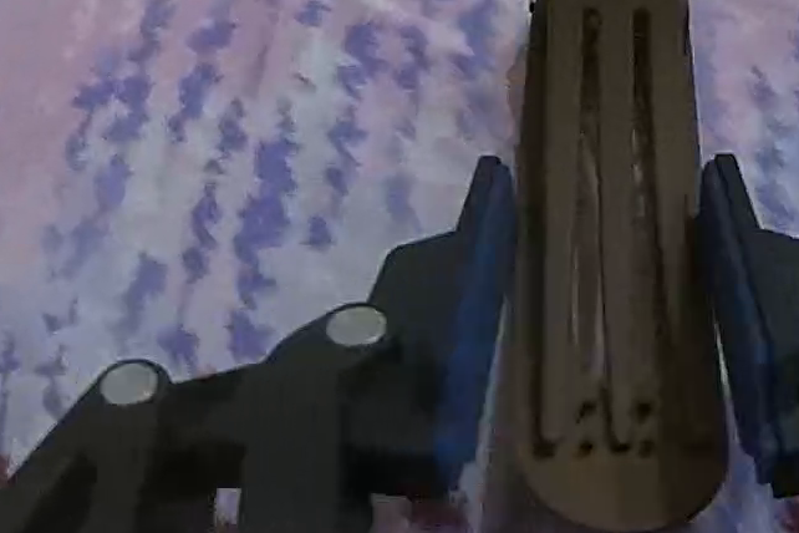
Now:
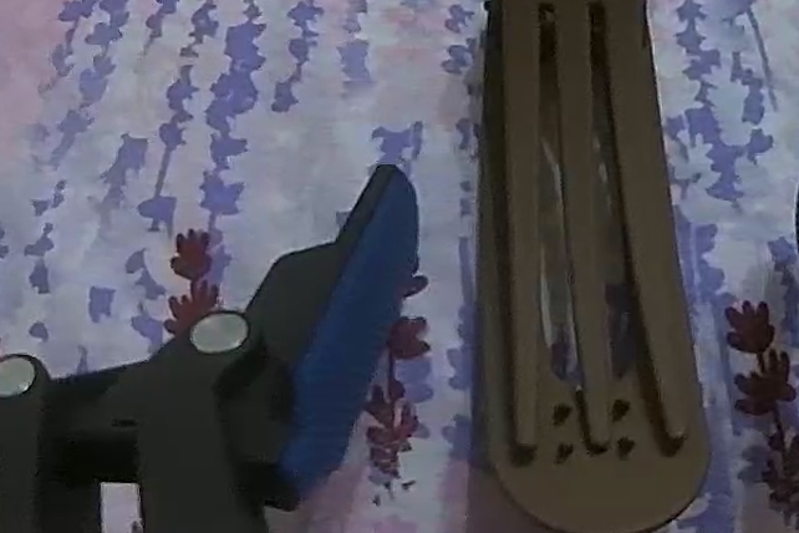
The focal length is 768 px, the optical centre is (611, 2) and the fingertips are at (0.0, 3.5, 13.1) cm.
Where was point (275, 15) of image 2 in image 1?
[312, 134]
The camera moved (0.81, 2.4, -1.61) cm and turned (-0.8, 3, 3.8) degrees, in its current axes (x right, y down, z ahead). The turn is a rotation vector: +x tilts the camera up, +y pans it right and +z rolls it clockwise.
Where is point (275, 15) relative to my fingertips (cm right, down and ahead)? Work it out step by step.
Same point in image 1: (312, 134)
Lens distortion: significant, but it mostly cancels in the depth
Corrected for the turn = (312, 134) rotated by (0.8, -3, -3.8) degrees = (275, 147)
Shift in y = 147 - 15 = 132 px
Pixels from centre = 147 - 2 = 145 px
Depth = (focal length * move down - pixels from centre * move ahead) / shift = (768 * 2.4 - 145 * (-1.61)) / 132 = (1843.2 - (-233.45)) / 132 = 2076.65 / 132 = 15.7 cm
Right of the camera ~ -7.4 cm
Down from the camera ~ 0.3 cm
Offset = (right, down, depth) - fingertips = (-7.4, 0.3, 15.7) - (0.0, 3.5, 13.1) = (-7.4, -3.2, 2.6) cm
Between the fingers? no
